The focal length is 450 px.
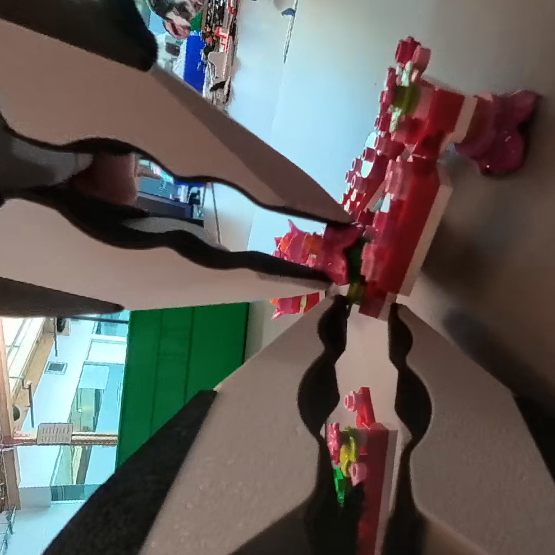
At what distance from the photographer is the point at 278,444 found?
0.080 m

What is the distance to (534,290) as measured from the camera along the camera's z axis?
0.101 meters

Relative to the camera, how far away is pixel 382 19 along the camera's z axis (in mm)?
225

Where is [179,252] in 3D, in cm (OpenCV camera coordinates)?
(-2.6, -0.5, 14.2)

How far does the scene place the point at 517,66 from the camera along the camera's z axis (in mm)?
123

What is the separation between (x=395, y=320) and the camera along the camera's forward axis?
120 millimetres

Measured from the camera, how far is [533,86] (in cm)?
11.6

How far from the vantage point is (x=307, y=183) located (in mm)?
139

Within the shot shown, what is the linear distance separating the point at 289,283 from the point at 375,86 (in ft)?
0.414

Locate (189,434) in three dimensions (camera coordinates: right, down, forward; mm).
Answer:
(-16, 30, 85)

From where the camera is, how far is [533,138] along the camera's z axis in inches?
4.40

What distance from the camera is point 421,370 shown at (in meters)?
0.095

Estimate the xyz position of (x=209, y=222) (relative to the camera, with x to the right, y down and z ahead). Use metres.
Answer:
(-0.177, -0.140, 1.407)
